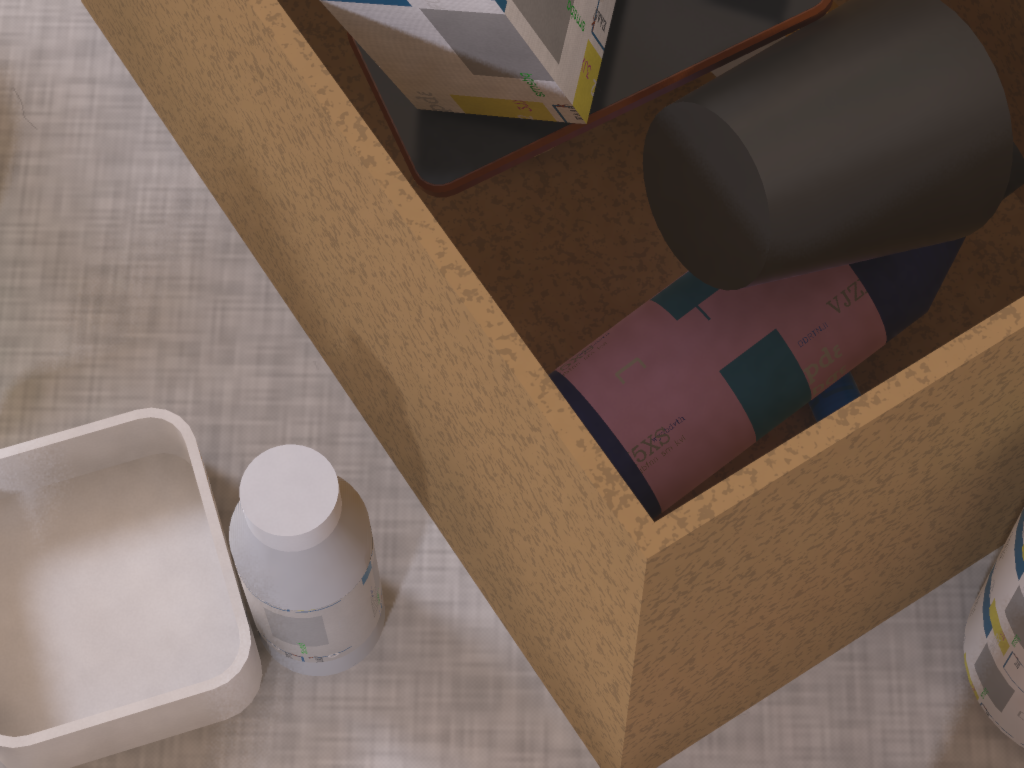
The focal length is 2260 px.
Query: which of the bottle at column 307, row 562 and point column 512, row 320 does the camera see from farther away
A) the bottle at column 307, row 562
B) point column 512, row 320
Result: B
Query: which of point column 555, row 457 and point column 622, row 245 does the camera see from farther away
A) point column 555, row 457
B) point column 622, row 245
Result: B
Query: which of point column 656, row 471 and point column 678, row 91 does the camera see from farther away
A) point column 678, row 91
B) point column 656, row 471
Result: A
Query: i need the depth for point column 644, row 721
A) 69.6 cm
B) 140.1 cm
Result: A
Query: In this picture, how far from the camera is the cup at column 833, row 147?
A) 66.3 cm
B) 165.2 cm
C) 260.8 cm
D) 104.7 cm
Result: A
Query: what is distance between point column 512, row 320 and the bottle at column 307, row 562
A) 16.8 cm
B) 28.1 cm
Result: A
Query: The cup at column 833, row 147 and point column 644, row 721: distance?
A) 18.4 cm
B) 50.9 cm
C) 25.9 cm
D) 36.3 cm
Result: A
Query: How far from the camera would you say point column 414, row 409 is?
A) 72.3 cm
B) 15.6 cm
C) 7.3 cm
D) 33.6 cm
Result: A
